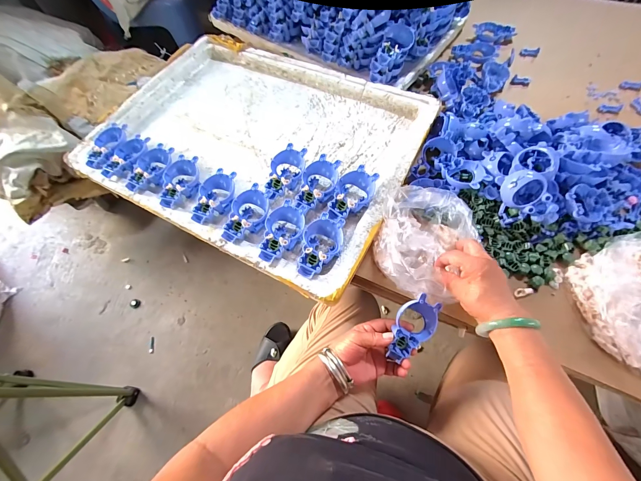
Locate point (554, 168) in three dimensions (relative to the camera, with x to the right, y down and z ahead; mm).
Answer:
(356, -109, 445)

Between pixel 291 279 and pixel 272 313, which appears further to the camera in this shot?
pixel 272 313

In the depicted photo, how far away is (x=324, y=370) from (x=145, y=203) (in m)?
0.405

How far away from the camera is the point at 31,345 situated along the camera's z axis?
91.8 centimetres

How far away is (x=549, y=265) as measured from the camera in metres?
0.450

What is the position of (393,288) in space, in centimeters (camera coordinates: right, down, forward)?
(11.3, 7.4, 45.4)

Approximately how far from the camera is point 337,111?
60.2 cm

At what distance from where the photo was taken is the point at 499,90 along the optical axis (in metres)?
0.621

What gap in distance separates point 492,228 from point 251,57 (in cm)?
63.1

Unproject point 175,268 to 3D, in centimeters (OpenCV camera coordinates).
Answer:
(-49.1, 9.4, 98.6)

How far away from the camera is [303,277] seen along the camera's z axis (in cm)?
42.4

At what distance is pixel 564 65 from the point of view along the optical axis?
669 millimetres

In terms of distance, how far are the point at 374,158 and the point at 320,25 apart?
348 millimetres

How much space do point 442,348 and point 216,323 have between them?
2.229 feet

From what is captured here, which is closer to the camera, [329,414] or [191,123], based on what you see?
[329,414]

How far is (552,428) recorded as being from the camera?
0.938 ft

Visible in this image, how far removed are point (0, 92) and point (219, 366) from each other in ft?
3.005

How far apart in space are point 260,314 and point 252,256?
19.88 inches

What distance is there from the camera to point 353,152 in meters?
0.548

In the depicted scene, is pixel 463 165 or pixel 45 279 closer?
pixel 463 165

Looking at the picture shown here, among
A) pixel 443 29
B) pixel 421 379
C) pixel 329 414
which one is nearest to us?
pixel 329 414

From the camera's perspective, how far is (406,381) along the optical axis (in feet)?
2.588

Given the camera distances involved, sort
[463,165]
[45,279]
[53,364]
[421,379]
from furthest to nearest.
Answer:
[45,279] → [53,364] → [421,379] → [463,165]
